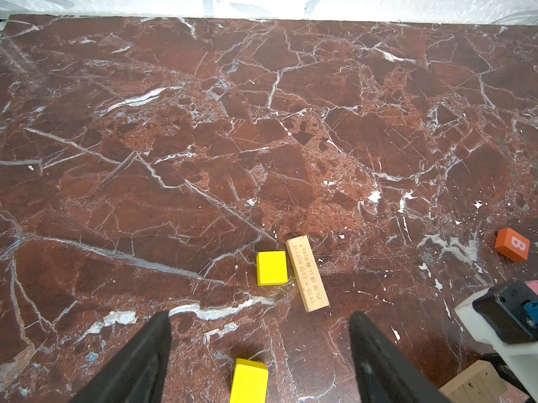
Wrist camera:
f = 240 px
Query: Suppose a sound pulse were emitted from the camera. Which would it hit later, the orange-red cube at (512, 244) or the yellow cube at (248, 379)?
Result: the orange-red cube
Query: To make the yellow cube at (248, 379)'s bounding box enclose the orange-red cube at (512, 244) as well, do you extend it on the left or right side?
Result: right
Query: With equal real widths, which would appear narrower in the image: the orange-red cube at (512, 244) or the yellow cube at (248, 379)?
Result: the orange-red cube
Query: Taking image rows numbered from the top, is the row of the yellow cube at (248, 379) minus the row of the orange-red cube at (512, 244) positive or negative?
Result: positive
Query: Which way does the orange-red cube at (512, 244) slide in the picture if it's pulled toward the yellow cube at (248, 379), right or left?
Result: left
